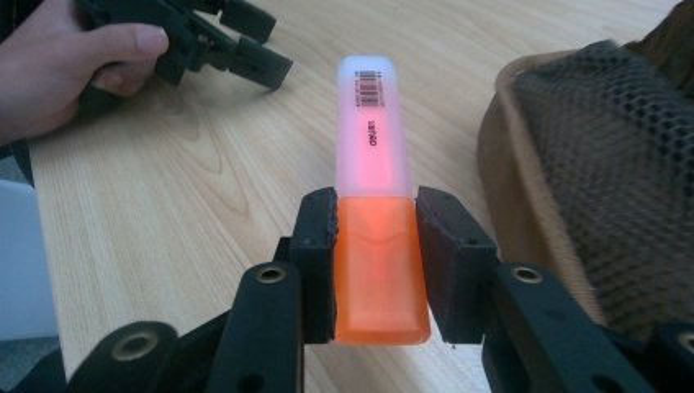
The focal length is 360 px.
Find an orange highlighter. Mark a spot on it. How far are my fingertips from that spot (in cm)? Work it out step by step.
Where the fingertips would meet: pixel (374, 216), depth: about 11.2 cm
Orange highlighter: pixel (378, 274), depth: about 8.7 cm
Ahead = object depth - fingertip depth = 8.7 - 11.2 = -2.5 cm
Right of the fingertips: about -0.1 cm
Down from the fingertips: about 1.3 cm
Straight-line distance = sqrt(ahead^2 + right^2 + down^2) = sqrt((-2.5)^2 + (-0.1)^2 + 1.3^2) = 2.8 cm
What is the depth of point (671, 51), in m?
0.17
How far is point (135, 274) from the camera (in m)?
0.17
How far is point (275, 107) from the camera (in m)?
0.25
